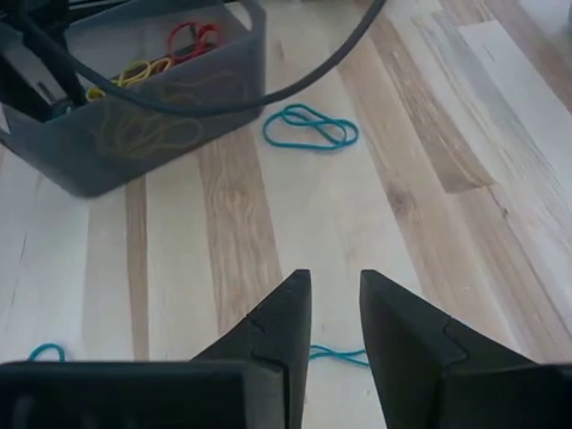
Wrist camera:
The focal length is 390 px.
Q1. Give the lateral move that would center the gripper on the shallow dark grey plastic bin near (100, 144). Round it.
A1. Left by 15 cm.

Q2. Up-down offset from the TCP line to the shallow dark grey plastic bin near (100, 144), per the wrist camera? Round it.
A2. Up by 1 cm.

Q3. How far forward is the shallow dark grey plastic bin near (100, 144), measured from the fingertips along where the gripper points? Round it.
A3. 17 cm.

